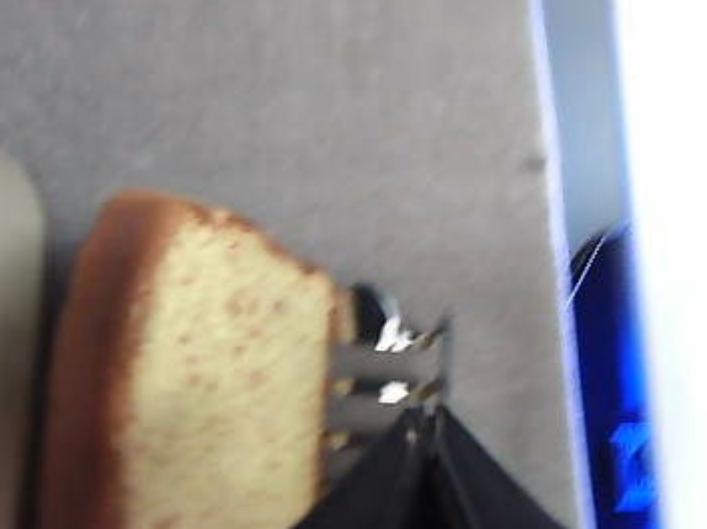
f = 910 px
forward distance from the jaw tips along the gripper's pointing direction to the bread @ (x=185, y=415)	8.2 cm
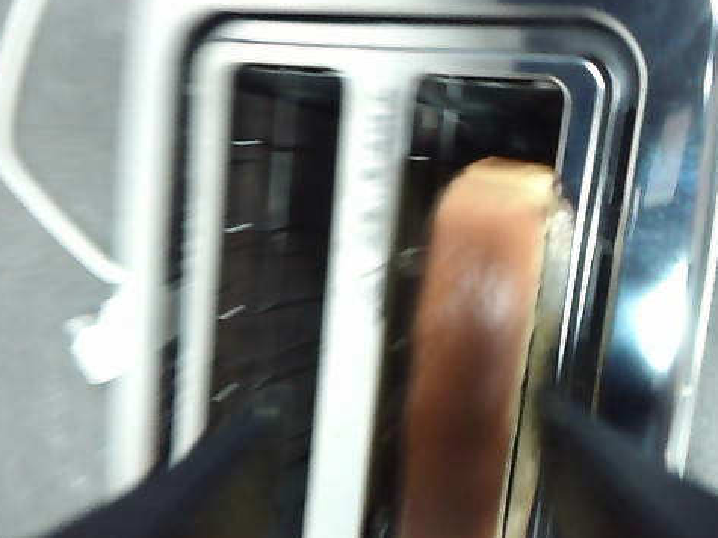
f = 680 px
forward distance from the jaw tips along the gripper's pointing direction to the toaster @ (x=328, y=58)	6.8 cm
